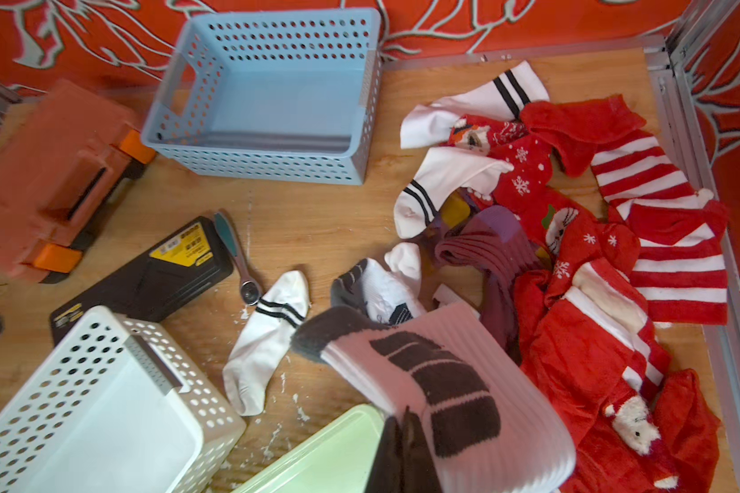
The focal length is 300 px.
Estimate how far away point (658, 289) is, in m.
0.323
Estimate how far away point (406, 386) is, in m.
0.104
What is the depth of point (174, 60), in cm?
42.4
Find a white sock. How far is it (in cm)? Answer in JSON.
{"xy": [426, 127], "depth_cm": 38.8}
